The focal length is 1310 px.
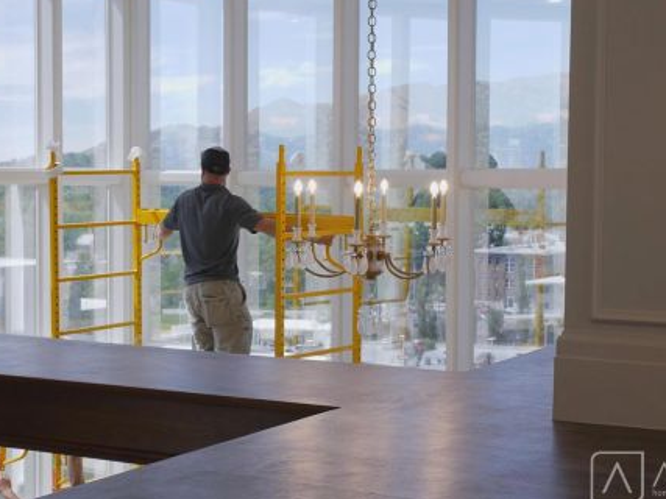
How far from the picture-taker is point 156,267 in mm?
8958

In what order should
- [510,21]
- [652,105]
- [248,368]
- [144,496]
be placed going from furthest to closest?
[510,21]
[248,368]
[652,105]
[144,496]

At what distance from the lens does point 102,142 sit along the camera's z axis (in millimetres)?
8974

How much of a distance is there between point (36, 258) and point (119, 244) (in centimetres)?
78

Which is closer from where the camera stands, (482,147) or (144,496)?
(144,496)

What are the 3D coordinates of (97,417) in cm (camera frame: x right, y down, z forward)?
(-56, 40, 311)

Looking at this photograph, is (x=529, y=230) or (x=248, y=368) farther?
(x=529, y=230)

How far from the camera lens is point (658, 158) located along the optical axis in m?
2.63

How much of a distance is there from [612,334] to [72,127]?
257 inches

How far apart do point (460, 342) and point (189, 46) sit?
277cm

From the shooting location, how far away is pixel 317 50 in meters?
8.24

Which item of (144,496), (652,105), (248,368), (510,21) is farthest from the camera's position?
(510,21)

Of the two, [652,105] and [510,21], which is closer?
[652,105]

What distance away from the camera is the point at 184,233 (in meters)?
6.90

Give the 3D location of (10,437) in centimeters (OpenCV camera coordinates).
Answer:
(-81, 47, 328)

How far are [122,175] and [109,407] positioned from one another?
19.5 ft

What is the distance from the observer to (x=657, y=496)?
212 cm

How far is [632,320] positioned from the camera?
8.72 feet

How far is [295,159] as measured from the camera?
7.26 metres

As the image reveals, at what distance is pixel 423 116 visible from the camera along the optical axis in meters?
7.89

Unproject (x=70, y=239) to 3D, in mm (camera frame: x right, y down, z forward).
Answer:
(-1723, -67, 8590)

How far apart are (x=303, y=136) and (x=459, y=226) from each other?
125cm

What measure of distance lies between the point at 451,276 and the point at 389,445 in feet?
17.5
